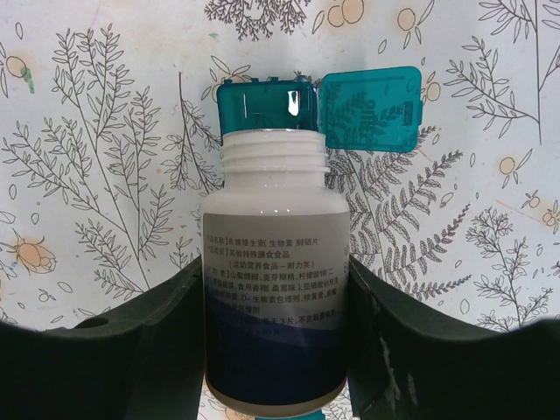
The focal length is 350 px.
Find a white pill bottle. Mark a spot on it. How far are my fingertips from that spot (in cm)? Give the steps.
Where the fingertips would meet: pixel (277, 258), depth ~ 14.9 cm
White pill bottle: pixel (276, 227), depth ~ 9.6 cm
Forward = object depth - fingertip depth = 9.6 - 14.9 = -5.3 cm
Right of the fingertips ~ 0.0 cm
Down from the fingertips ~ -1.5 cm
Total distance = sqrt(forward**2 + right**2 + down**2) = sqrt((-5.3)**2 + 0.0**2 + (-1.5)**2) = 5.5 cm
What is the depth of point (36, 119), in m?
0.153
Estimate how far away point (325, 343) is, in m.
0.102
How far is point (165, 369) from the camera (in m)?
0.081
